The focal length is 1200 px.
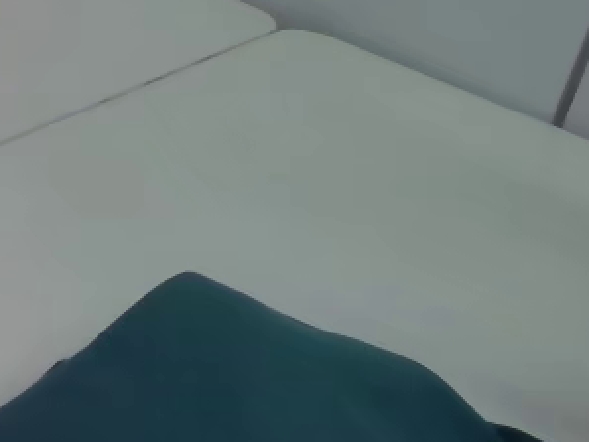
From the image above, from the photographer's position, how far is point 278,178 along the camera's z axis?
1.968 ft

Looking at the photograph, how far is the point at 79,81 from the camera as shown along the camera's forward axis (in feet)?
2.102

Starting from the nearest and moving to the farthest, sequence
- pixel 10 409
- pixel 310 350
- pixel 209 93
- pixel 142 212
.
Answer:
pixel 10 409
pixel 310 350
pixel 142 212
pixel 209 93

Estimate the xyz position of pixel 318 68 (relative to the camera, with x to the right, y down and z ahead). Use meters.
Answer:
(0.015, -0.097, 0.756)

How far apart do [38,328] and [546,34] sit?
43.5 centimetres

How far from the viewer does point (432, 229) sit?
0.593 metres

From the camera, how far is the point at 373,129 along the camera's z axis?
689mm

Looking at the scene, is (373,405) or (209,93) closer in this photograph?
(373,405)

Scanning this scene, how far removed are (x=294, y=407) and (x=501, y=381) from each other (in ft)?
0.332

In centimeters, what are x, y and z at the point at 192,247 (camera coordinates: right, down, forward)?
(-4.4, 1.2, 51.7)

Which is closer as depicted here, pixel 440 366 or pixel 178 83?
pixel 440 366

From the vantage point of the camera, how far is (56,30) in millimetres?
697

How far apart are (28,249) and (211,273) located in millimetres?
76

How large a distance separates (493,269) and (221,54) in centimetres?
24.7

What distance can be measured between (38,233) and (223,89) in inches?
8.50

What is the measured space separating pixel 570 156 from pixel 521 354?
0.244 m

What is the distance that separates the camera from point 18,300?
450 millimetres

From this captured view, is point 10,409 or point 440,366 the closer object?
point 10,409

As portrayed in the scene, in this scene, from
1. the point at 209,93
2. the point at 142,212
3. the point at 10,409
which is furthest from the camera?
the point at 209,93

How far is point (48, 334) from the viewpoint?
43.6 cm

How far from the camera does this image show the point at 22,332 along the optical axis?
1.421ft

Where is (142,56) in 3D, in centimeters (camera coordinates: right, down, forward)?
(-8.9, -9.6, 69.7)

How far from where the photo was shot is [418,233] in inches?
23.01
